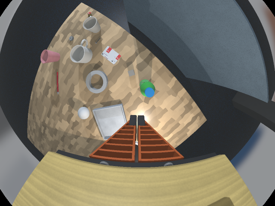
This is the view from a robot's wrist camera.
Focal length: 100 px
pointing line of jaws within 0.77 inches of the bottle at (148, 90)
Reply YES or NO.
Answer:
NO
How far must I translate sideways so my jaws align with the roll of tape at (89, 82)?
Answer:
Left: 9.3 inches
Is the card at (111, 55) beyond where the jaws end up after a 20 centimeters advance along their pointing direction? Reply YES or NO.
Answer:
YES
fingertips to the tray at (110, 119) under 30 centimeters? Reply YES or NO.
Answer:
NO
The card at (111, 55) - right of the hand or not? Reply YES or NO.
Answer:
NO
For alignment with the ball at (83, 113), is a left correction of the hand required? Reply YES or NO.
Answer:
YES
